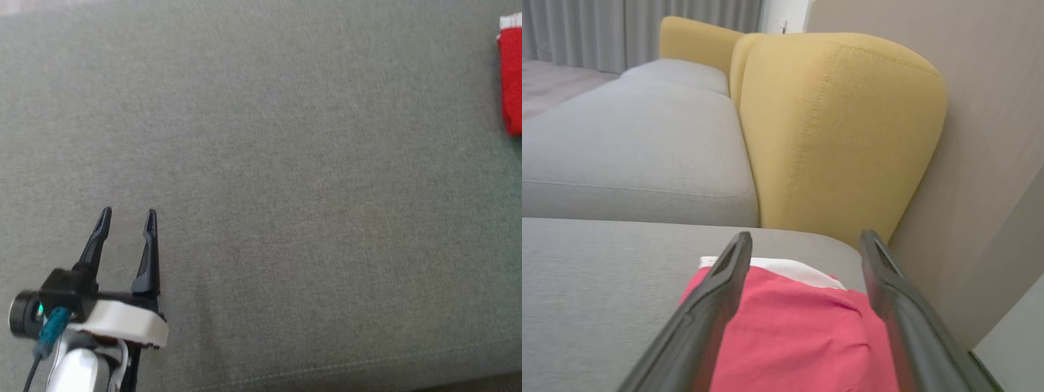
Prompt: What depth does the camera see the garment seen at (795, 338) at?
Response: The garment seen at (795, 338) sits about 20.4 centimetres away.

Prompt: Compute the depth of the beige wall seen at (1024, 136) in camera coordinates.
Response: Depth: 39.1 centimetres.

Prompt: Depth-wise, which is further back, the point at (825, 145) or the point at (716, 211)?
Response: The point at (716, 211), by depth.

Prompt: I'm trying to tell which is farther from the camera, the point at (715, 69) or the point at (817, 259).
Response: The point at (715, 69), it's more distant.

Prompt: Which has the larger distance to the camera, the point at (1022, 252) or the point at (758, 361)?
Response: Probably the point at (1022, 252).

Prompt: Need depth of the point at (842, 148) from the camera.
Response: Estimated at 48.8 centimetres.

